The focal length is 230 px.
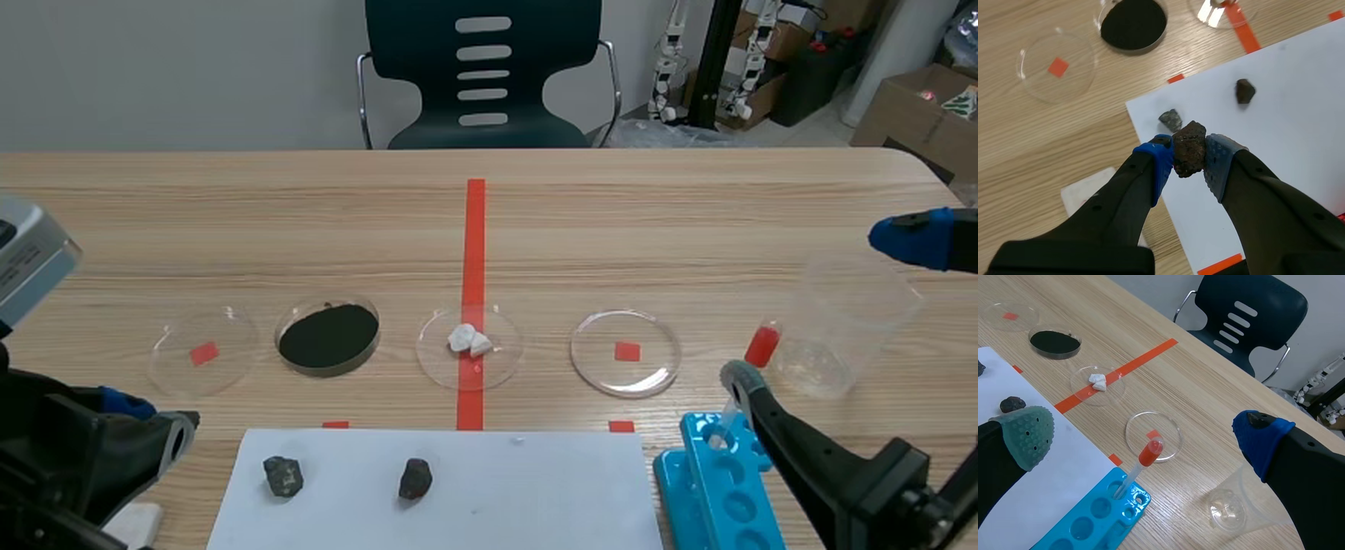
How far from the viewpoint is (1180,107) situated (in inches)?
10.23

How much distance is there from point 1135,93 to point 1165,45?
7.0 cm

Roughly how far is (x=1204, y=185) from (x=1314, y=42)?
22.0cm

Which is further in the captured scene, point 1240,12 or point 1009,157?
point 1240,12

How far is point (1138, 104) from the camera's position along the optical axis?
0.261m

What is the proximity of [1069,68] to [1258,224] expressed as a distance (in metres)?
0.261

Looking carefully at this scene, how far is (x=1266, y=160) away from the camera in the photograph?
251mm

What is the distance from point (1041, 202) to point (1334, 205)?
321 millimetres

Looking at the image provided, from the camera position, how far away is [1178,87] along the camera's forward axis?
263 millimetres

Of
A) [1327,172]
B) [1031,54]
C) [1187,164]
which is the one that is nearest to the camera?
[1187,164]

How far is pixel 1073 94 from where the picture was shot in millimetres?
263

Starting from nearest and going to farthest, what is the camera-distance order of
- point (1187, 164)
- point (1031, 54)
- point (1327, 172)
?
point (1187, 164) < point (1327, 172) < point (1031, 54)

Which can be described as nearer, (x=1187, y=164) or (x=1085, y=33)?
(x=1187, y=164)

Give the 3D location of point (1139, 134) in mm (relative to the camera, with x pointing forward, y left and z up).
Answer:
(256, 27, 8)

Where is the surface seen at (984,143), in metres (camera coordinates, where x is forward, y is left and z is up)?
(0.255, 0.205, -0.003)

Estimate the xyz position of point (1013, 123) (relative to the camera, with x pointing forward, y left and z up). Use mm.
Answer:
(258, 174, 21)

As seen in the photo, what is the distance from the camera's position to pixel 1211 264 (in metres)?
0.235

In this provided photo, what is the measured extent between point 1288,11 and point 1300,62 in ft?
0.228

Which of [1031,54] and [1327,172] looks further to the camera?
[1031,54]

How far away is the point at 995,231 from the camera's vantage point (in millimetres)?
241

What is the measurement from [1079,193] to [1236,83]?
0.693ft

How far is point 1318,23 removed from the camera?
27.7 cm

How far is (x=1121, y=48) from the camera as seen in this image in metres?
0.267
